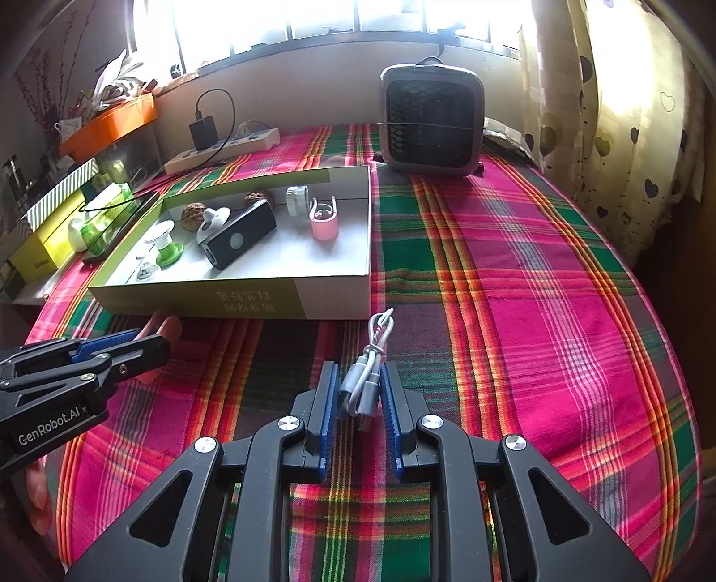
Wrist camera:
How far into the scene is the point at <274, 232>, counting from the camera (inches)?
8.9

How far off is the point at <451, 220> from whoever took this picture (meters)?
0.225

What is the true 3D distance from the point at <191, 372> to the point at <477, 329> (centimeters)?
17.4

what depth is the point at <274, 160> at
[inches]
14.3

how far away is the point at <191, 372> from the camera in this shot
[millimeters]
143

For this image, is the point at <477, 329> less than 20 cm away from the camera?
Yes

